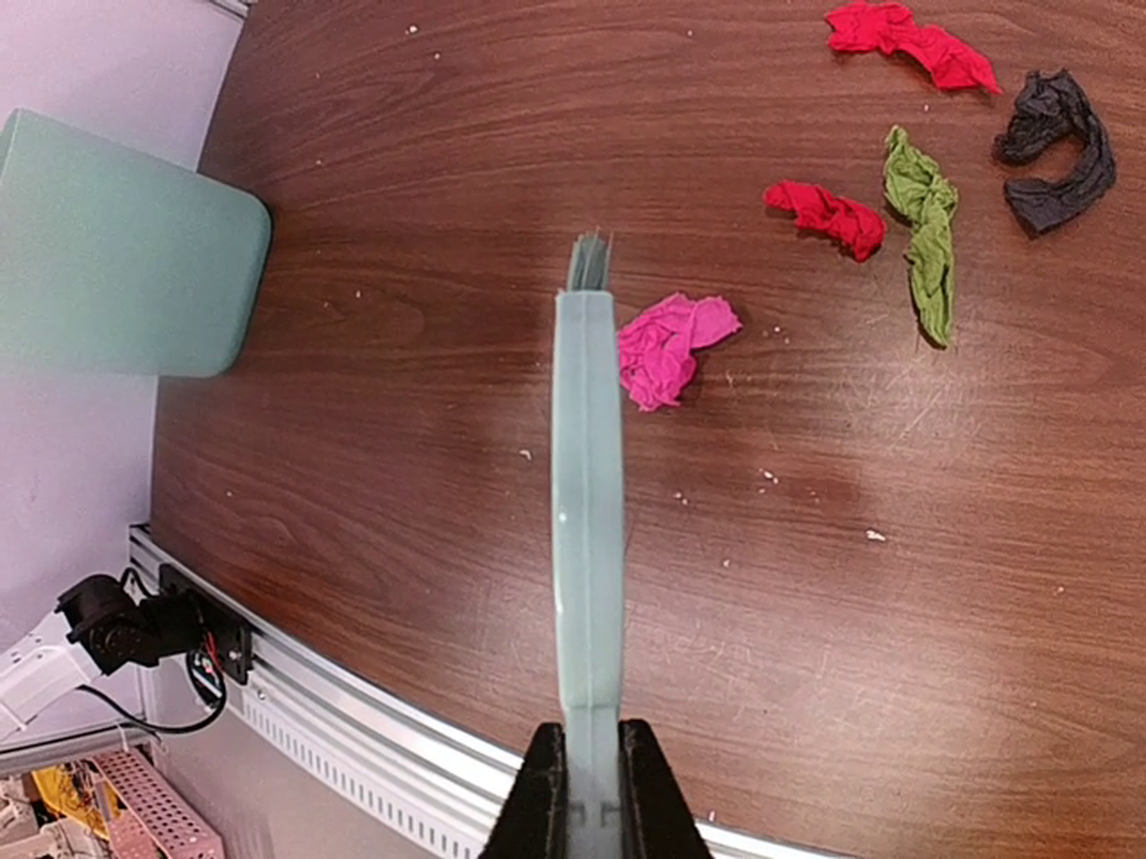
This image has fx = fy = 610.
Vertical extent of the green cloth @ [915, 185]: 2.6 cm
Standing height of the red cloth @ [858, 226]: 2.3 cm
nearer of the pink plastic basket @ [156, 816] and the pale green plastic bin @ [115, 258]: the pale green plastic bin
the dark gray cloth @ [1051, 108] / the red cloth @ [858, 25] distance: 11.6 cm
